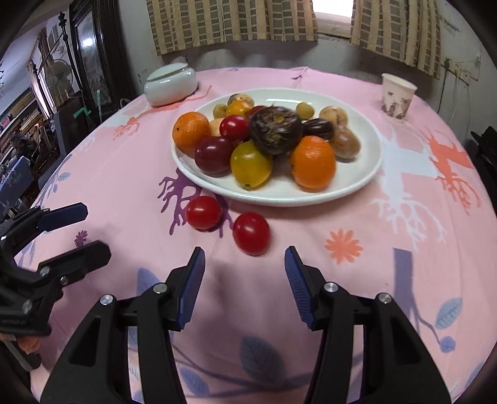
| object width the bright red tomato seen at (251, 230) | 1 inch. |
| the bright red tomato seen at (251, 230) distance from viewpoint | 5 inches. |
